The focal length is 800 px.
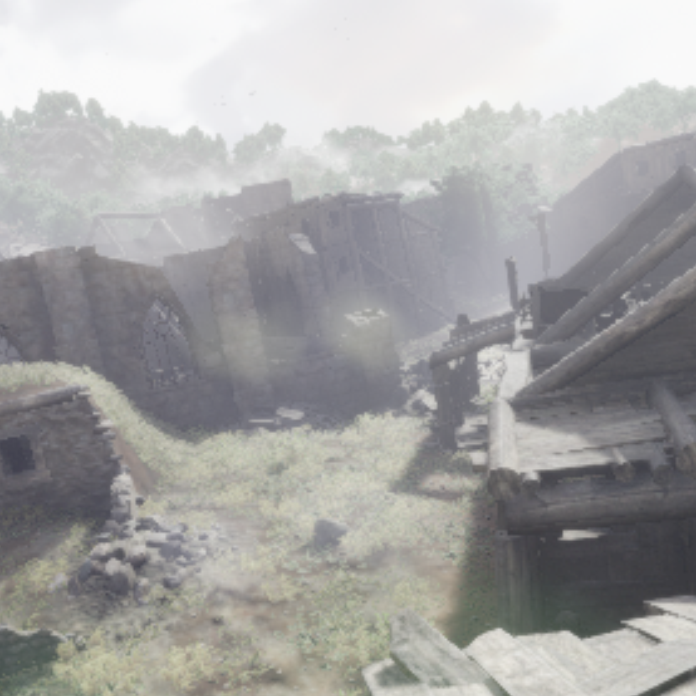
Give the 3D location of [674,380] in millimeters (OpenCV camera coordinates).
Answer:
(4586, 530, 11725)

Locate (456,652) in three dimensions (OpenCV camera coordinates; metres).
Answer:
(1.00, 2.88, 7.39)

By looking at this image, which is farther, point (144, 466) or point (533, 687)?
point (144, 466)

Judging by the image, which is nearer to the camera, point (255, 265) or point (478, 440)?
point (478, 440)

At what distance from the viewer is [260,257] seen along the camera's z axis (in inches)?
1657

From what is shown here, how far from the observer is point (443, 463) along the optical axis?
2107cm

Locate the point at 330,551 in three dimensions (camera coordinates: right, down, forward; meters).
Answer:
(-0.38, 4.09, 15.61)

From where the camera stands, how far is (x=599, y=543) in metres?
12.0

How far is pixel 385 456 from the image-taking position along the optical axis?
22.0 m

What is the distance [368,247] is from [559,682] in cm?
4896

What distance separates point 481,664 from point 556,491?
3.33 meters

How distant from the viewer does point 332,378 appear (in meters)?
28.7

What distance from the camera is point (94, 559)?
50.1 ft

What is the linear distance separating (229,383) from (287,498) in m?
10.1

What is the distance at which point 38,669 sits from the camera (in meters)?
12.7

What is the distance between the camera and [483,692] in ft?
22.1

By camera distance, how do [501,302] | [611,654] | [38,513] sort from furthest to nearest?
[501,302] → [38,513] → [611,654]

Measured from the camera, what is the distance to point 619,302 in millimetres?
18275

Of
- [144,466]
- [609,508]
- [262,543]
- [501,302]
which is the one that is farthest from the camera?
[501,302]

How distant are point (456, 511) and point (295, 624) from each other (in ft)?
16.3

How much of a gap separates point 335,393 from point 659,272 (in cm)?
1111

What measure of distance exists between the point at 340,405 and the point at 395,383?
216cm

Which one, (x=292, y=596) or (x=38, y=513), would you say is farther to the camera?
(x=38, y=513)
